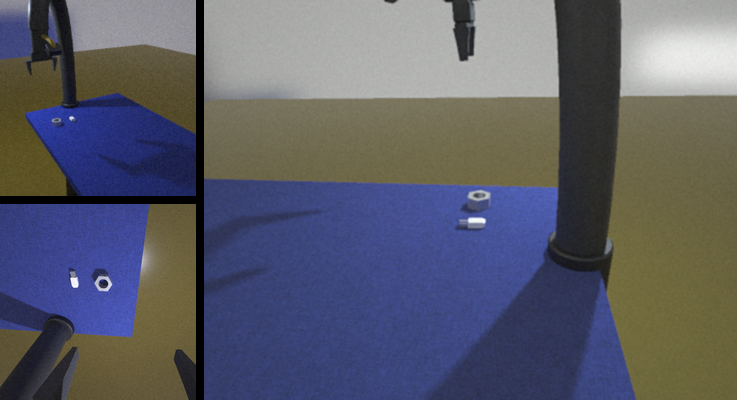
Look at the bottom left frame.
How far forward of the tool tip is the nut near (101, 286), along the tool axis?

23.8 cm ahead.

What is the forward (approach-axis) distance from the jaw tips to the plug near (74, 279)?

23.8 cm along the approach axis.

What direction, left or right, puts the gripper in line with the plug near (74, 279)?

Left, judging by the image.

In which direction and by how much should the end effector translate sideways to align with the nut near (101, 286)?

About 5.4 cm left.

